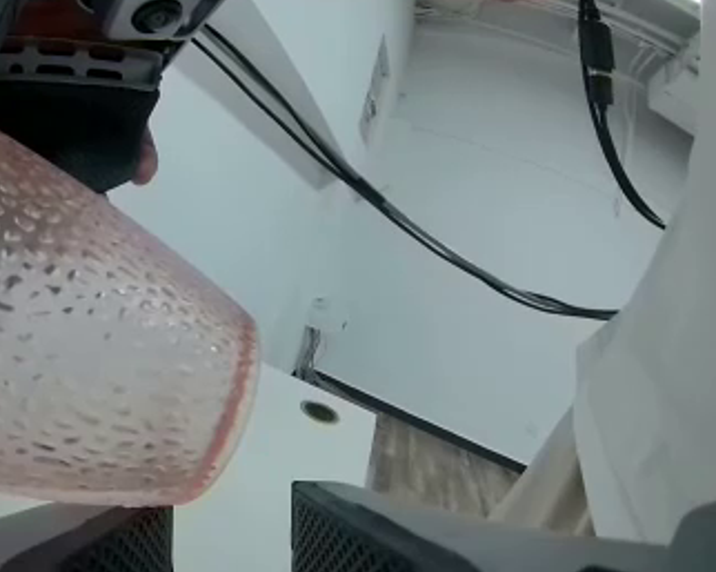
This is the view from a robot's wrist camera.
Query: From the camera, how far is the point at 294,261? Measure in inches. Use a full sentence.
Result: The range from the camera to the point at 294,261 is 74.7 in.
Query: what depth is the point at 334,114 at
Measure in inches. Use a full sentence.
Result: Along the camera's viewing axis, the point at 334,114 is 51.9 in out.
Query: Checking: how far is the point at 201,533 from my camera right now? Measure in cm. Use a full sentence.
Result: The point at 201,533 lies at roughly 20.9 cm from the camera.
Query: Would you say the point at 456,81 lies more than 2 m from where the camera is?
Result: Yes
